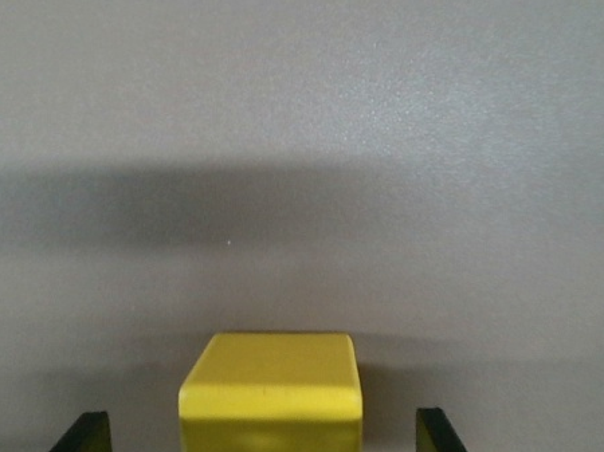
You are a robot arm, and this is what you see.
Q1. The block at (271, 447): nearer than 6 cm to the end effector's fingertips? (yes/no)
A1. yes

